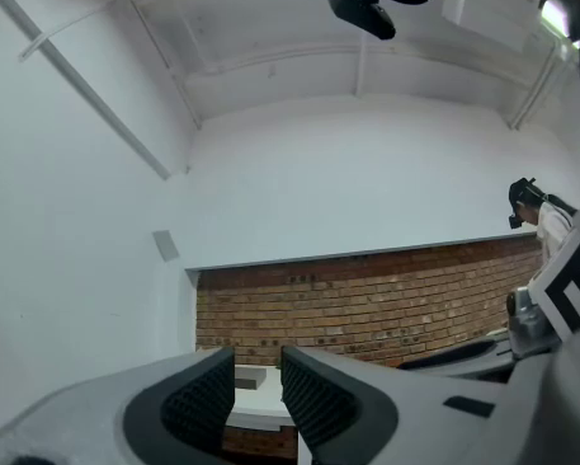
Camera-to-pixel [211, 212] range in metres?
1.35 m

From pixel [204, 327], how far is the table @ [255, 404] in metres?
0.81 m

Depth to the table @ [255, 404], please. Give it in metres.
0.51 m

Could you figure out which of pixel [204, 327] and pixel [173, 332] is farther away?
Pixel [204, 327]

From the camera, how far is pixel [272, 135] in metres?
1.64 m

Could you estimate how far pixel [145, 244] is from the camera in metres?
1.01 m

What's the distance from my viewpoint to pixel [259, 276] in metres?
1.29 m

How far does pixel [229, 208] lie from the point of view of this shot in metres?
1.35 m

